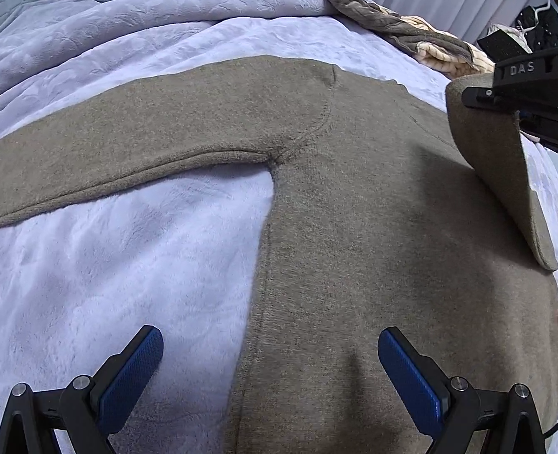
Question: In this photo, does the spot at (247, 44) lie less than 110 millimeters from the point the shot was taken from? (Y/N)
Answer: N.

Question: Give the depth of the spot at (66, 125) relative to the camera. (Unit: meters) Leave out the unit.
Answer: 0.162

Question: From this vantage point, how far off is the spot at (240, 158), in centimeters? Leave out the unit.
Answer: 16.4

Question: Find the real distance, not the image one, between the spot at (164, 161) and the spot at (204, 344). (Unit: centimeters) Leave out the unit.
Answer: 11.2

